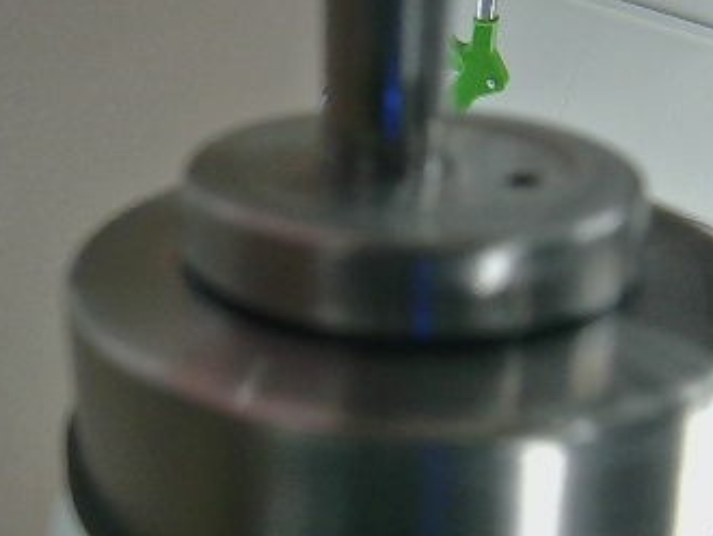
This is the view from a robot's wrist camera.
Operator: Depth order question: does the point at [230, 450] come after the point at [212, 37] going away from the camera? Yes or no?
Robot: no
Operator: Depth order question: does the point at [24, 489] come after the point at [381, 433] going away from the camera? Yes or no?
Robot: yes
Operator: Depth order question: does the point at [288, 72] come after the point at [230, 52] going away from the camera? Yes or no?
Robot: yes
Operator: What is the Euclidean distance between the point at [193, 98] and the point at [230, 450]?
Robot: 0.239 m
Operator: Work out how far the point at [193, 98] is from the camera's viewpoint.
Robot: 0.439 m
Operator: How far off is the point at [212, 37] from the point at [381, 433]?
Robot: 0.258 m
